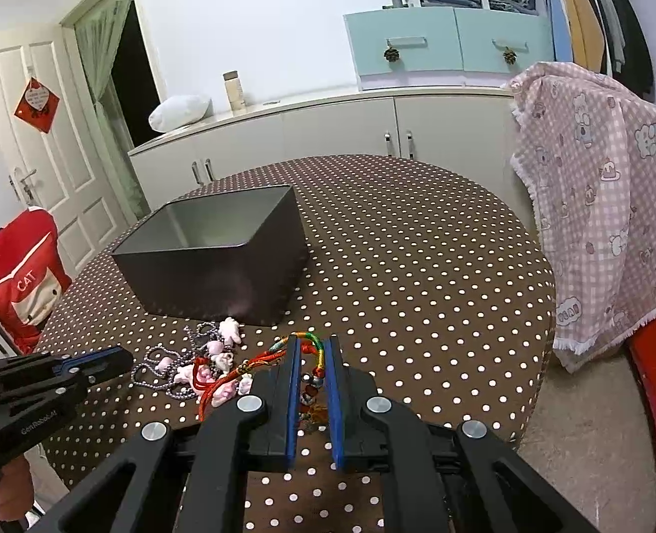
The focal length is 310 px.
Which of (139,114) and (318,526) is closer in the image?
(318,526)

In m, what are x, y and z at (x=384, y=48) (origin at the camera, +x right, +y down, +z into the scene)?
(0.195, -0.715, 0.821)

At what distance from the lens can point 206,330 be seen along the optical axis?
218mm

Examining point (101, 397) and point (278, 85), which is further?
point (278, 85)

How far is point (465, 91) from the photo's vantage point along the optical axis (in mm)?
776

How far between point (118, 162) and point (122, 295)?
7.715 ft

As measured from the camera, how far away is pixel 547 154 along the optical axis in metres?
0.721

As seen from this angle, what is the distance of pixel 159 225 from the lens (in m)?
0.266

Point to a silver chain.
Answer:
(161, 383)

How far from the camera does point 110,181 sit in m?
1.867

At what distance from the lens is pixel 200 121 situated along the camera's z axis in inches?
53.03

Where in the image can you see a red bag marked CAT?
(21, 268)

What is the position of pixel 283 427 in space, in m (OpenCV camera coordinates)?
(-0.011, 0.041, 0.072)

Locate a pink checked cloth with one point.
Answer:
[612,192]

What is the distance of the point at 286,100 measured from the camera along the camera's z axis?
1128 millimetres

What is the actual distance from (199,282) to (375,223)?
0.176 m

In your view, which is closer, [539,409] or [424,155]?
[539,409]

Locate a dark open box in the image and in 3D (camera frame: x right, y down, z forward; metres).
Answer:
[211,272], at (-0.076, 0.004, 0.192)

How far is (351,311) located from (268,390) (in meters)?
0.129

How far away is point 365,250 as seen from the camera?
0.873 feet

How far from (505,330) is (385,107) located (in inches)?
34.82
